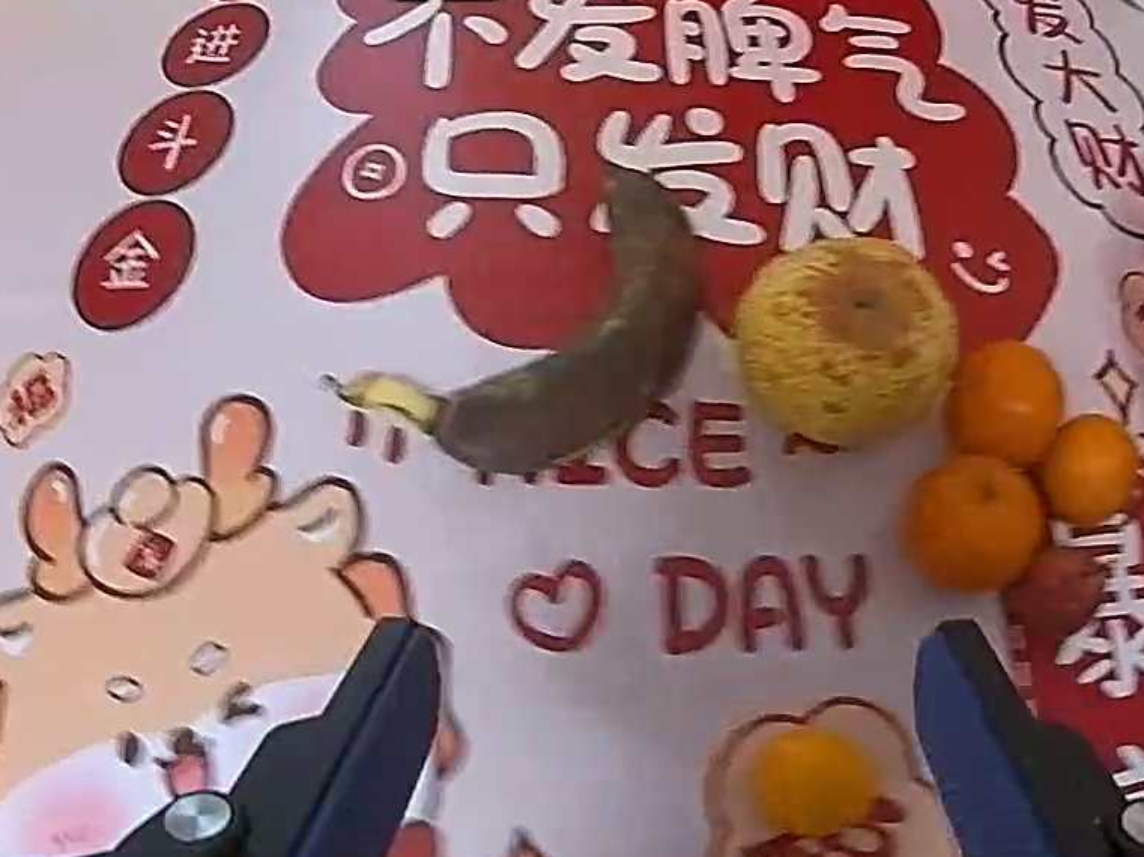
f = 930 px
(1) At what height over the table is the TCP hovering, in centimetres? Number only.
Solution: 14.9
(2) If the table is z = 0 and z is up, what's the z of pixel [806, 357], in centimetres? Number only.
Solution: 5.0
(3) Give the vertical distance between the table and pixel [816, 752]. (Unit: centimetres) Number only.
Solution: 2.6
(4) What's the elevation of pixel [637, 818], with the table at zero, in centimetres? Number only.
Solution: 0.0
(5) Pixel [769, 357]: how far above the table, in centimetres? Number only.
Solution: 4.3
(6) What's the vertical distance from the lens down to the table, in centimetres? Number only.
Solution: 27.9
